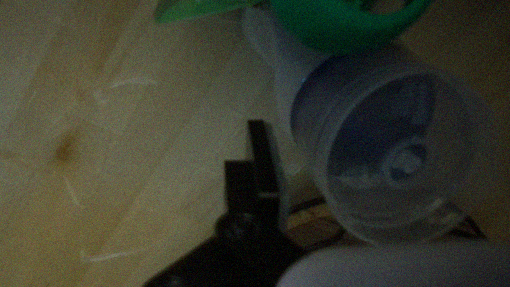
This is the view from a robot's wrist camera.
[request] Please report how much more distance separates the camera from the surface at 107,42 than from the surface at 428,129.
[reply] about 9.5 centimetres
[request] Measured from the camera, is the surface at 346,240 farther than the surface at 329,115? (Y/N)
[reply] Y
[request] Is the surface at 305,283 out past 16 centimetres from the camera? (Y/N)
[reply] N
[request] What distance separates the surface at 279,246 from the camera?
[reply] about 10.1 centimetres
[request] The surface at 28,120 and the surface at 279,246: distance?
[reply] about 20.0 centimetres
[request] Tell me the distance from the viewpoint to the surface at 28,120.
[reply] about 25.2 centimetres
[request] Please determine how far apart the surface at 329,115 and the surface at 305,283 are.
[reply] about 6.5 centimetres
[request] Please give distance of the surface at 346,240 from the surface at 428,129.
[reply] about 18.3 centimetres
